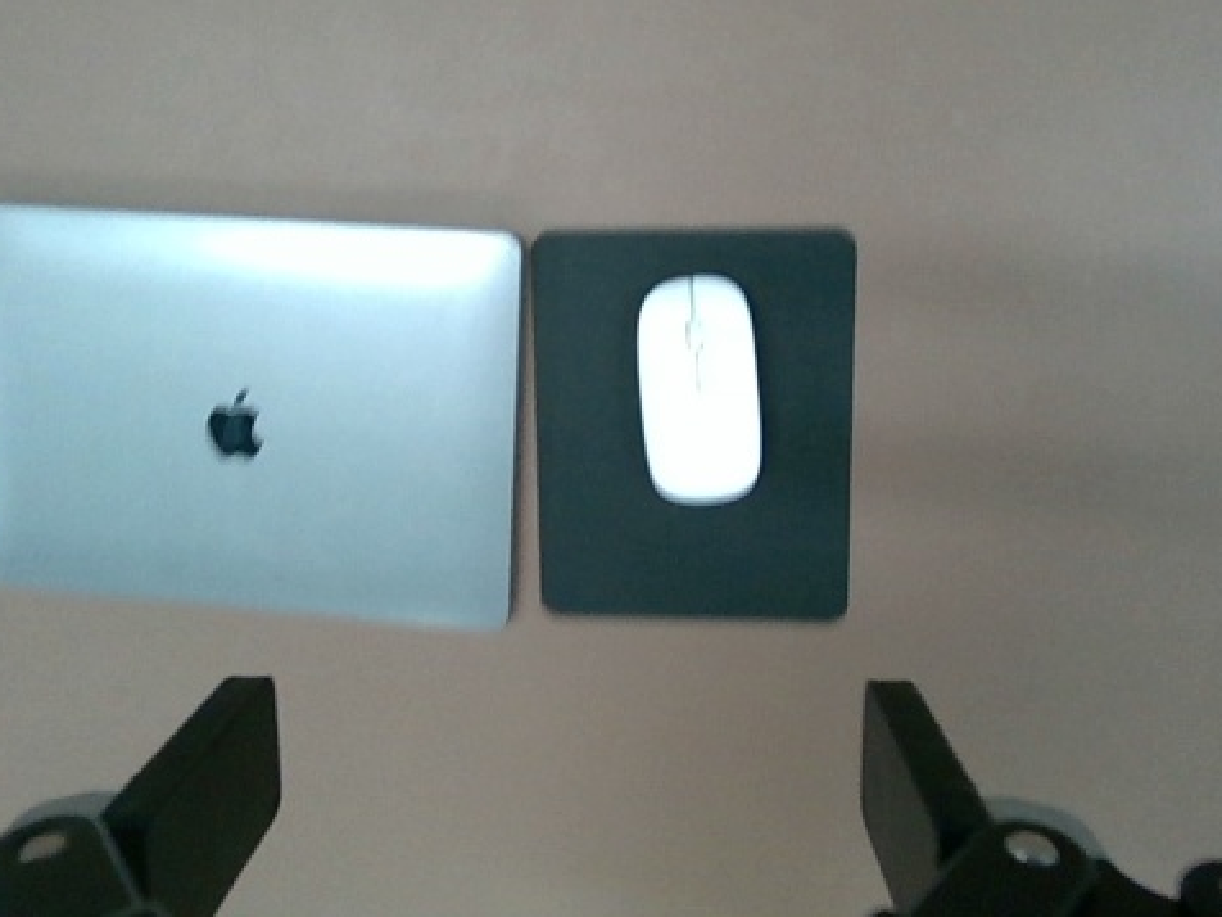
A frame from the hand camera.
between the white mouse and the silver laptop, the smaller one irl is the white mouse.
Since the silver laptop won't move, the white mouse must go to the left in the image to meet it.
